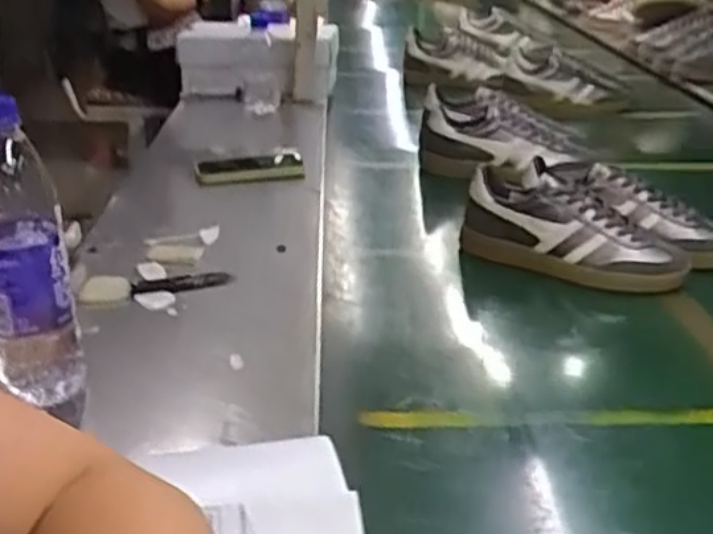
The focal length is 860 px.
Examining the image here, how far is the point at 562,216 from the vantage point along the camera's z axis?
912 mm

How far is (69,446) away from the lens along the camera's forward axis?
0.313 metres

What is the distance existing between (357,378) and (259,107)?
0.831m

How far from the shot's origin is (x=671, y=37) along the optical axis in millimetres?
1743

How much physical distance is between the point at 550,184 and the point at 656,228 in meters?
0.134

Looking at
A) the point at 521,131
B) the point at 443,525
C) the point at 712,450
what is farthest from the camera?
the point at 521,131

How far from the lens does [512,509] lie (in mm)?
578

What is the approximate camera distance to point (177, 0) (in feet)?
7.820

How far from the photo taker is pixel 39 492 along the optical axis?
29.4 centimetres

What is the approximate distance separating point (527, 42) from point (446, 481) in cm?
153.3

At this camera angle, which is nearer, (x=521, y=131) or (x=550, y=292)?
(x=550, y=292)

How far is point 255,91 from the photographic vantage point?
58.87 inches

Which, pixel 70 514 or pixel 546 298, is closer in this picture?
pixel 70 514

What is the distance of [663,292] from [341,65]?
1200 millimetres

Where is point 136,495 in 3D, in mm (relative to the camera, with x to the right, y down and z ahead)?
(-77, 80, 306)

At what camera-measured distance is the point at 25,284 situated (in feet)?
2.023

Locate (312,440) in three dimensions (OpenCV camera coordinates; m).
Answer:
(-0.030, 0.119, 0.590)

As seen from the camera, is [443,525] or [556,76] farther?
[556,76]

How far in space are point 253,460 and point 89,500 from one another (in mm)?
270

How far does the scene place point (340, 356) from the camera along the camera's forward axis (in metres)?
0.829

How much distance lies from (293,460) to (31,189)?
0.853 feet

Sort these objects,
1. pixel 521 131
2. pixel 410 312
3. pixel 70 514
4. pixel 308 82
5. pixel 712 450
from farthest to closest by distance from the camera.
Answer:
1. pixel 308 82
2. pixel 521 131
3. pixel 410 312
4. pixel 712 450
5. pixel 70 514

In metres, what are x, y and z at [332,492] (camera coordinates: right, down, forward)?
(-0.015, 0.138, 0.528)
